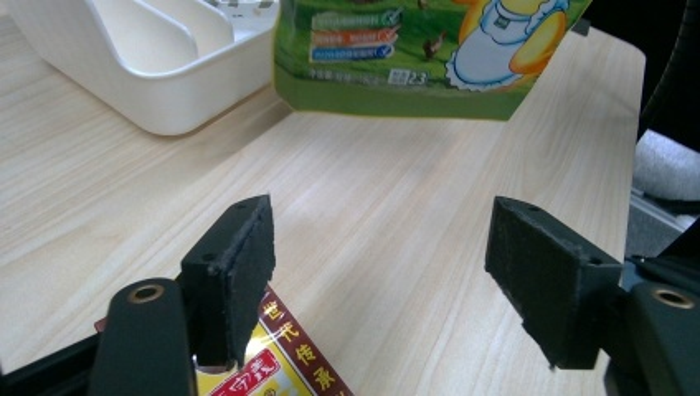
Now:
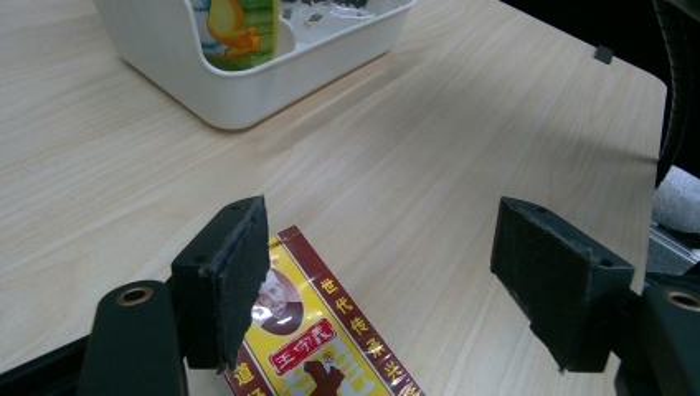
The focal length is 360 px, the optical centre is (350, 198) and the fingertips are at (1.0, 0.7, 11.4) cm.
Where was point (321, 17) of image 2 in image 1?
[271, 3]
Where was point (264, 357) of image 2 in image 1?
out of view
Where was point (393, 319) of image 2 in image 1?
[352, 336]
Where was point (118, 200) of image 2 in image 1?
[39, 225]
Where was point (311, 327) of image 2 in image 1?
[250, 361]
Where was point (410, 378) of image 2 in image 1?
out of view
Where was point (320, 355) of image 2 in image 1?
[261, 393]
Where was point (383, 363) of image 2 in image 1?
[332, 395]
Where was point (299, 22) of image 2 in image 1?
[247, 9]
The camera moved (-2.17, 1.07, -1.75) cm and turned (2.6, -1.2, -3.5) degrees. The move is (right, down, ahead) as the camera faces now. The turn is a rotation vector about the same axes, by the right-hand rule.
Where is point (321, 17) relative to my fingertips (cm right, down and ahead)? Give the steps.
Same point in image 1: (271, 3)
Lens distortion: small
With the camera's turn undone = (271, 3) rotated by (-2.6, 1.2, 3.5) degrees = (292, 20)
Shift in x = 292 - 321 = -29 px
Pixels from centre = 292 - 350 = -58 px
Depth = (focal length * move right - pixels from centre * move ahead) / shift = (360 * (-2.17) - (-58) * (-1.75)) / (-29) = (-781.2 - 101.5) / (-29) = -882.7 / (-29) = 30.4 cm
Right of the camera = (x - centre x) * depth / focal length = (321 - 350) * 30.4 / 360 = -2.4 cm
Down from the camera = (y - centre y) * depth / focal length = (17 - 198) * 30.4 / 360 = -15.3 cm
From the fingertips = (right, down, depth) - fingertips = (-2.4, -15.3, 30.4) - (1.0, 0.7, 11.4) = (-3.4, -16.0, 19.0) cm
Would the fingertips close on that exact spot? no
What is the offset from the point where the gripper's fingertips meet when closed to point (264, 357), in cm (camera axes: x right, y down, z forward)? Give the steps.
Same point in image 1: out of view, so can't triangulate
Estimated depth: about 13.7 cm
Right of the camera = (x - centre x) * depth / focal length = (264 - 350) * 13.7 / 360 = -3.3 cm
Down from the camera = (y - centre y) * depth / focal length = (357 - 198) * 13.7 / 360 = 6.1 cm
From the fingertips = (right, down, depth) - fingertips = (-3.3, 6.1, 13.7) - (1.0, 0.7, 11.4) = (-4.3, 5.4, 2.3) cm
Would the fingertips close on that exact spot? no
